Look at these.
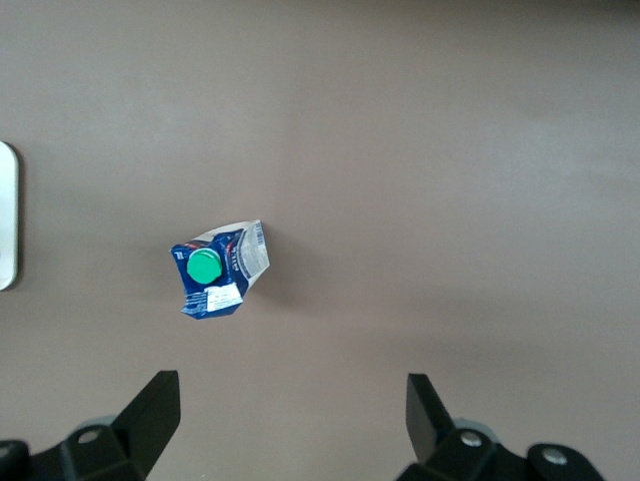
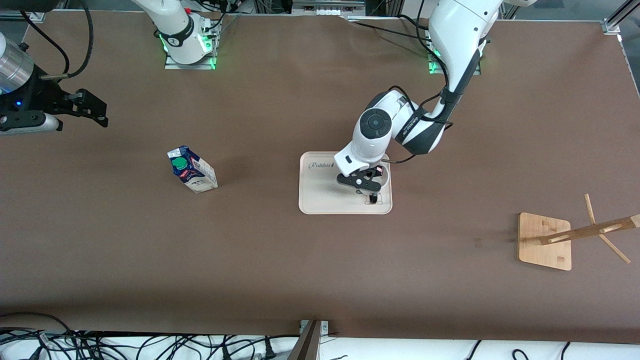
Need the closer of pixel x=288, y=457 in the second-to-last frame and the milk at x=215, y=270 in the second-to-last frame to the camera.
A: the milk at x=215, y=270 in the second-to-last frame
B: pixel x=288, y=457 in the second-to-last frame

A

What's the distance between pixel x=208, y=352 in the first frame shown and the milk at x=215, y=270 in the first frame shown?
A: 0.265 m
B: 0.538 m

A

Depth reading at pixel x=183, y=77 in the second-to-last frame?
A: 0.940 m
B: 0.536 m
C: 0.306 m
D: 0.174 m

B

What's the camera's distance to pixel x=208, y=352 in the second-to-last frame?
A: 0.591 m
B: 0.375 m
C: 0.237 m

A

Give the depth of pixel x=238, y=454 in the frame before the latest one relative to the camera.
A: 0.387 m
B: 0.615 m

B

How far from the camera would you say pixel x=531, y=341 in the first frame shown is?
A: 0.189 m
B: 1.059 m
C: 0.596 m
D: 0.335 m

C

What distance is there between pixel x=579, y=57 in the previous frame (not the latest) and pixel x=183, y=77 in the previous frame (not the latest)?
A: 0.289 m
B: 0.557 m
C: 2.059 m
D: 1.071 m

B

